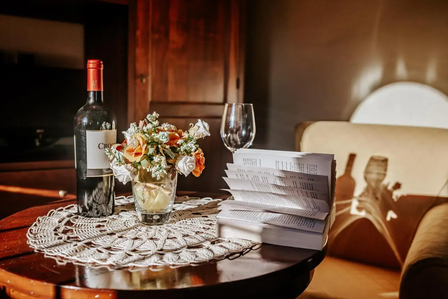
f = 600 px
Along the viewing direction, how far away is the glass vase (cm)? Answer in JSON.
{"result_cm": 108.3}
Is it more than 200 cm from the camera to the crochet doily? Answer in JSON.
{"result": false}
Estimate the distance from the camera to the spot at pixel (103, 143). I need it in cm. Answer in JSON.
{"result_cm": 110.3}
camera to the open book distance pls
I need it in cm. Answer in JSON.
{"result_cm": 107.2}
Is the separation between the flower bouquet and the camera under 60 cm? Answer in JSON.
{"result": false}
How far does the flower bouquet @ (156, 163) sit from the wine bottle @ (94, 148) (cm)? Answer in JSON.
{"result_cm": 13.2}
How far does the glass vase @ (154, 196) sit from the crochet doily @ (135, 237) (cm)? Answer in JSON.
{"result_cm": 9.2}
